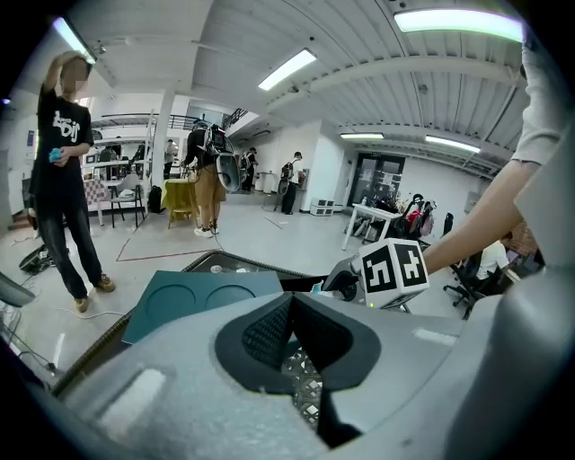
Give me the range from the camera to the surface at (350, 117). The surface at (350, 117) sits about 2766 millimeters away.
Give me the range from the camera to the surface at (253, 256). The surface at (253, 256) sits about 1561 millimeters away.
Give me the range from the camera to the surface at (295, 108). The surface at (295, 108) sits about 2877 millimeters away.
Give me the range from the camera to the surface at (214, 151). The surface at (214, 151) sits about 1280 millimeters away.
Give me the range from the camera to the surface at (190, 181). The surface at (190, 181) sits about 1596 millimeters away.
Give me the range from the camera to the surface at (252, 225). The surface at (252, 225) sits about 2400 millimeters away.
